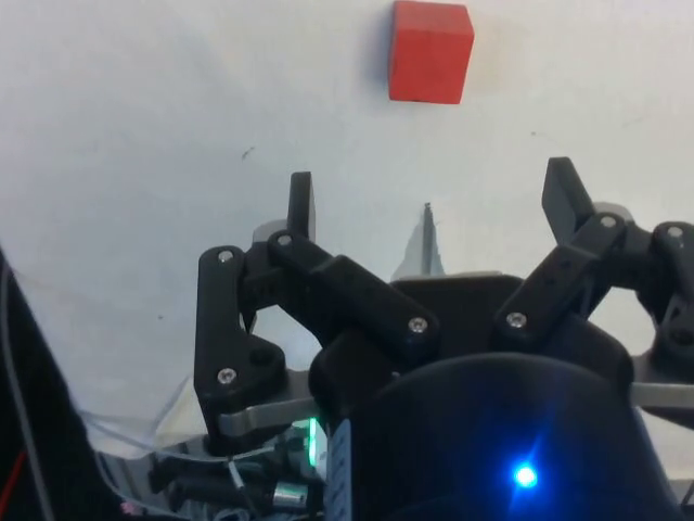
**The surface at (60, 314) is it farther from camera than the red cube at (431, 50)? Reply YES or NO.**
YES

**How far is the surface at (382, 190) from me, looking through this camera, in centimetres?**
55.2cm

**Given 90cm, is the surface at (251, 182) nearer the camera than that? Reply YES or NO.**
YES

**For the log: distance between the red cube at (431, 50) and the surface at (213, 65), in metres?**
0.163m

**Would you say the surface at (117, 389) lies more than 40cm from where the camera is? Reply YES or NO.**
YES

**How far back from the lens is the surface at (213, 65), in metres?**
0.483m

